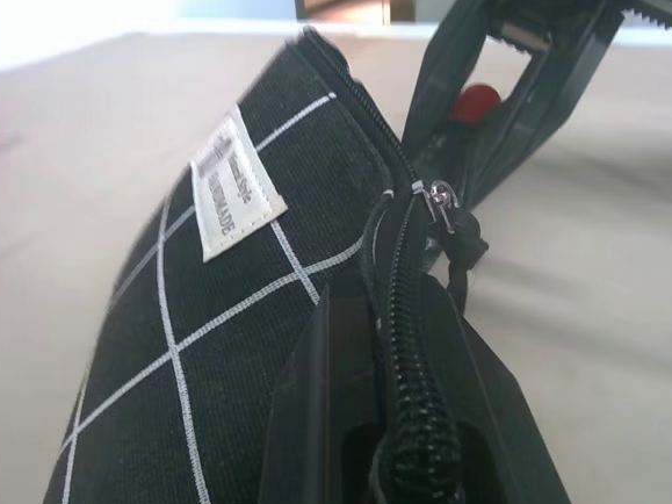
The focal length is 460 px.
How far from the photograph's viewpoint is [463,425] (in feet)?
0.193

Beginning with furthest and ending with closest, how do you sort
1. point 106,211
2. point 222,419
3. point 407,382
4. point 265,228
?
point 106,211 > point 265,228 > point 222,419 > point 407,382

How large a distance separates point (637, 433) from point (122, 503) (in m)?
0.144

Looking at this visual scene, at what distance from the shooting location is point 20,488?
0.440 feet

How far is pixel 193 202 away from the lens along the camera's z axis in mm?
150

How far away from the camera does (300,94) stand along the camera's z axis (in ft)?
0.433

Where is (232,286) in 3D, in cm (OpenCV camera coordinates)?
(-2.7, 0.9, 12.0)

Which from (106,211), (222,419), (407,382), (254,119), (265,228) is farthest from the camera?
(106,211)

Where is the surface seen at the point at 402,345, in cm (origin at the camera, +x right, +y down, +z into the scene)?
(0.9, 1.3, 6.5)

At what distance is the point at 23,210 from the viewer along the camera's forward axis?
288mm

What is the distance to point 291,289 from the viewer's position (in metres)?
0.108

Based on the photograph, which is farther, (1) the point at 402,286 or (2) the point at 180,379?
(2) the point at 180,379

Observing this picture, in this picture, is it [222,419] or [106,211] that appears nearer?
[222,419]

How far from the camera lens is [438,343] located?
0.221 ft

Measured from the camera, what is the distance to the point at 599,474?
0.420 feet

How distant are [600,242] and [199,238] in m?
0.179

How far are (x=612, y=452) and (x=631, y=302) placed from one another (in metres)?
0.070

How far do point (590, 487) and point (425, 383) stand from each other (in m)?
0.099

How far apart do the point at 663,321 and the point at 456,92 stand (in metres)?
0.118

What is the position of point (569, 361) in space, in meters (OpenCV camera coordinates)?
(0.082, 0.038, 0.159)

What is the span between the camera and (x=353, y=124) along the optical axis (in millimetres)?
117

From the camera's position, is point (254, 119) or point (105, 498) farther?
point (254, 119)

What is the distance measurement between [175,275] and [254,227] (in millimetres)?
31
